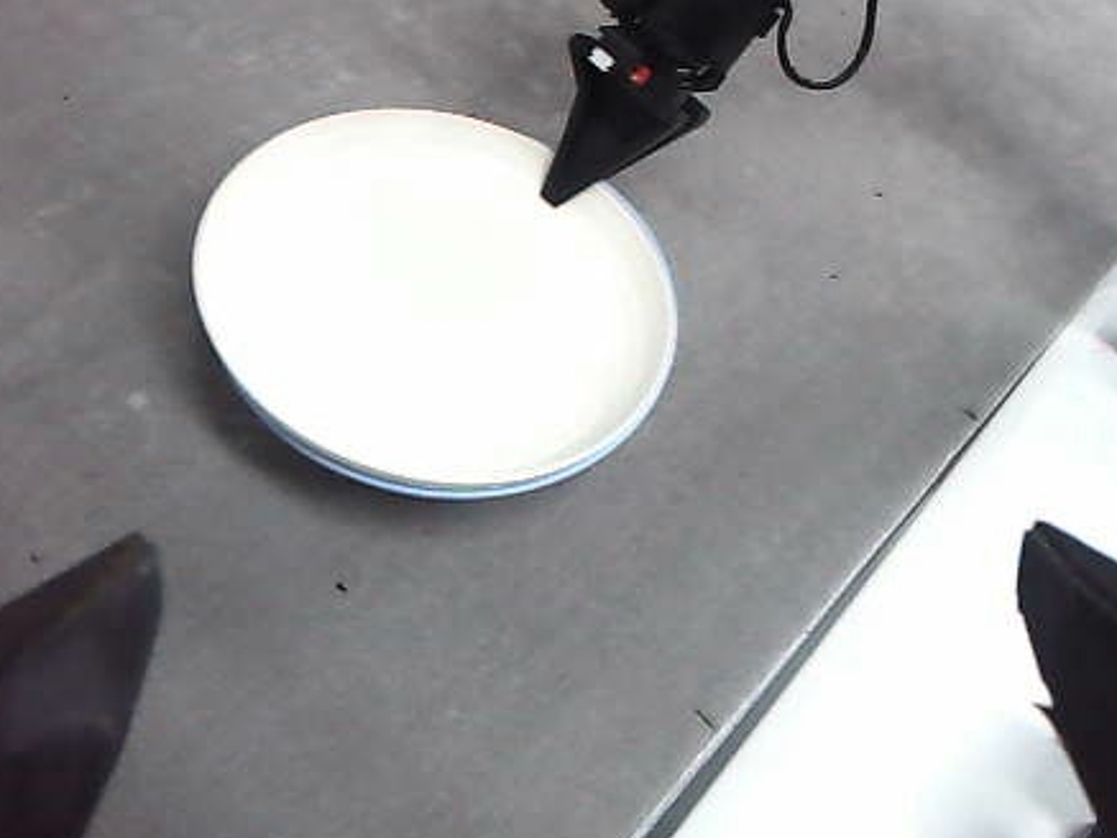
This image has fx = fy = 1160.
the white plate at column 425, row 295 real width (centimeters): 22.2
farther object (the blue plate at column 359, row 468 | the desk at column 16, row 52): desk
